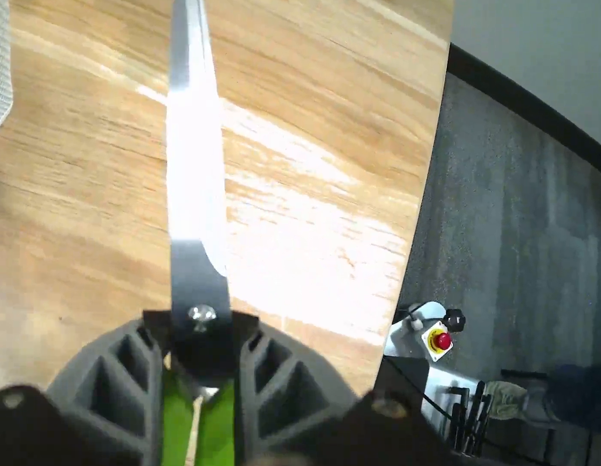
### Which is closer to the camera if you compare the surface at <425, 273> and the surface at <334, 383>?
The surface at <334, 383>.

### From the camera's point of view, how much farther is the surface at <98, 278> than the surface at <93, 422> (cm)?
~13.8 cm.

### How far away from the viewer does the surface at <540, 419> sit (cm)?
~109.0 cm.

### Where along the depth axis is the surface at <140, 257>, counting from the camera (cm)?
~21.9 cm.

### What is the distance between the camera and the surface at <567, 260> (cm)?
~160.2 cm.

